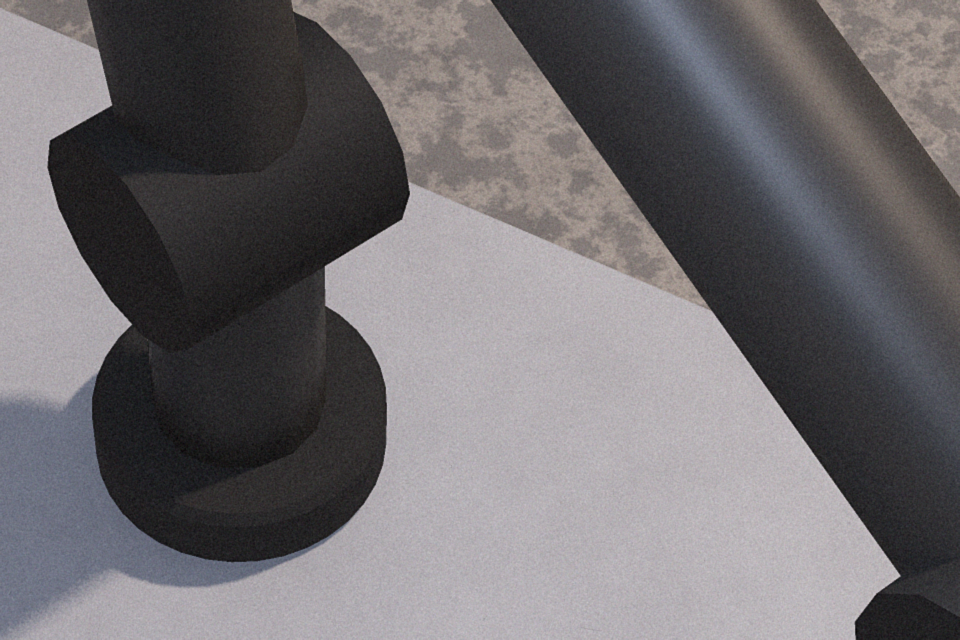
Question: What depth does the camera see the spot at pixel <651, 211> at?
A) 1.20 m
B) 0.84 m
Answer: B

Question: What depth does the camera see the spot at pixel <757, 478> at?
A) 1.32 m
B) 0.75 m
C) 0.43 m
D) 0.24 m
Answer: A

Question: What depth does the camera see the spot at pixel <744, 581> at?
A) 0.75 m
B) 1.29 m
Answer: B

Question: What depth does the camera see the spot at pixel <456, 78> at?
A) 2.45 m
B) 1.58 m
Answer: A

